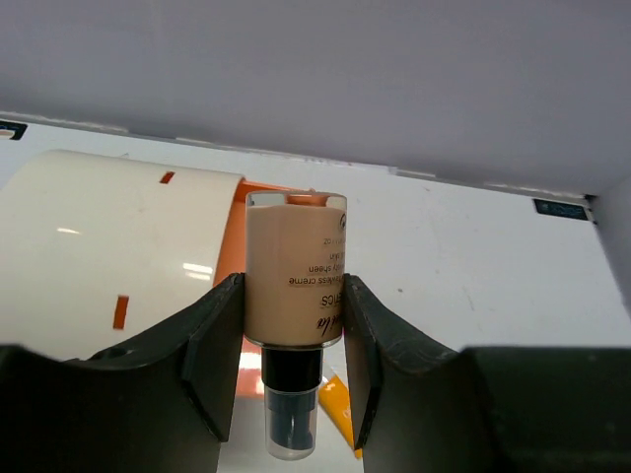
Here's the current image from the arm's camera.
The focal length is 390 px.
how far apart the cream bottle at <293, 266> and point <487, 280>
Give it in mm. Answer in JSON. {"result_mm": 556}
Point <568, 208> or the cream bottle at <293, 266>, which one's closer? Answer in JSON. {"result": "cream bottle at <293, 266>"}
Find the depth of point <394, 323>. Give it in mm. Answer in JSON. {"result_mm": 94}
